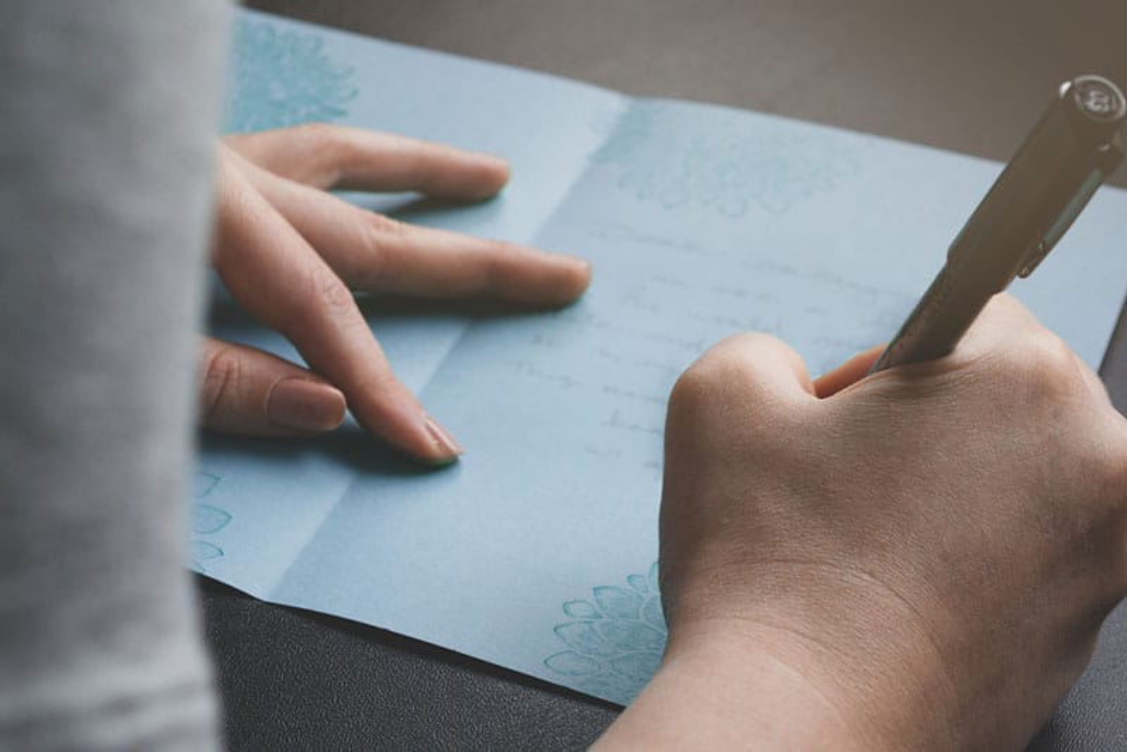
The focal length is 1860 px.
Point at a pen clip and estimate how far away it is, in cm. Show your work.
Pixel: (1061, 224)
Opposite edges: (1020, 276), (1102, 172)
Size in the image = √((1102 - 1020)² + (276 - 172)²) = 132 px
True size ≈ 2.7 cm
Depth = focal length × true size / size in the image = 1860 × 2.7 / 132 = 38.0 cm
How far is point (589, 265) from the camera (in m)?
0.518
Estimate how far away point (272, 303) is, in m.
0.488
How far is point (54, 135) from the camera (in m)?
0.235
